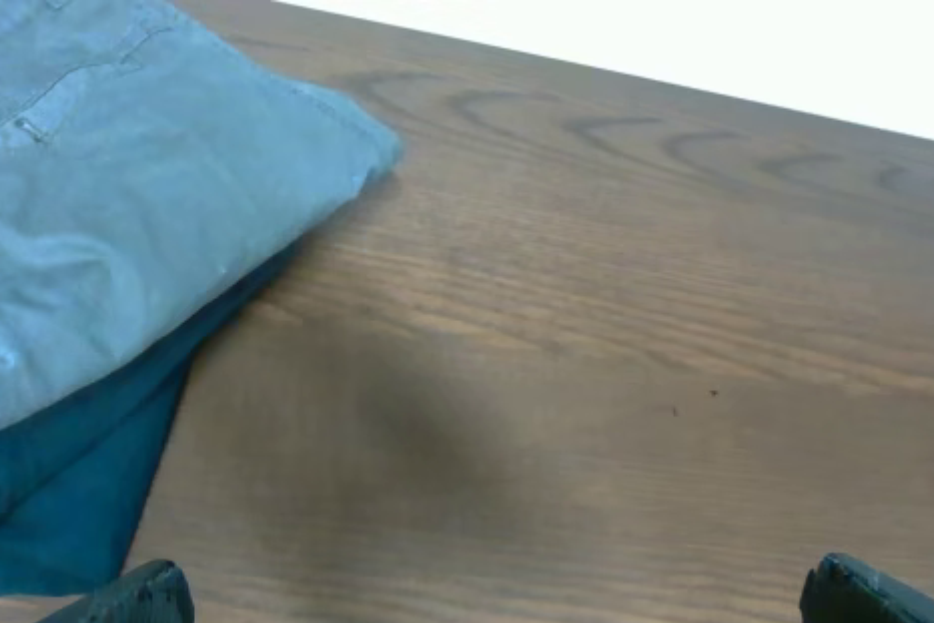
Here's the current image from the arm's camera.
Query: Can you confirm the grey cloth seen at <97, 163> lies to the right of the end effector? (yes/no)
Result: No.
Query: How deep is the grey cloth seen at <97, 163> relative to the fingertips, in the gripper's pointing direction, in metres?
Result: Roughly 0.250 metres ahead of the tips.
